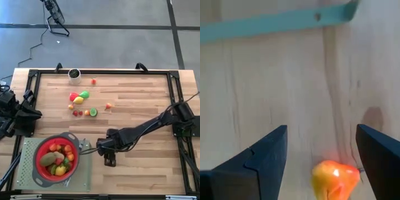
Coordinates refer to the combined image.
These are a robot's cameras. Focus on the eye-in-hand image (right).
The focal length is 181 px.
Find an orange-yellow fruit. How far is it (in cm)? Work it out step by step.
Location: (334, 179)
Edges: (312, 180), (359, 180)
Span in pixels = 359 − 312 = 47 px
True span ≈ 3.7 cm
Distance from the camera = focal length × true span ÷ span in pixels = 181 × 3.7 ÷ 47 = 14.2 cm
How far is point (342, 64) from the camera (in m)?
0.145
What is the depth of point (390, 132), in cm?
14.2
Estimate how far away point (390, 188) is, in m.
0.071
